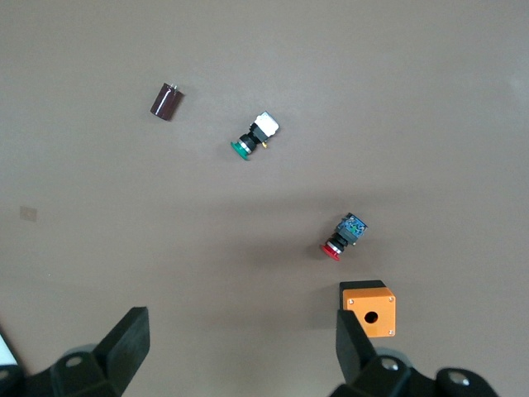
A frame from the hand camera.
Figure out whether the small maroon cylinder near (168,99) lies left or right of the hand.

Left.

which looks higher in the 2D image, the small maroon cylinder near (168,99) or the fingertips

The small maroon cylinder near (168,99).

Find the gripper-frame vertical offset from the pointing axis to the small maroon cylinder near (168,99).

Up: 17.6 centimeters.

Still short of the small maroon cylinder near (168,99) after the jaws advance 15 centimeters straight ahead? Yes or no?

Yes.

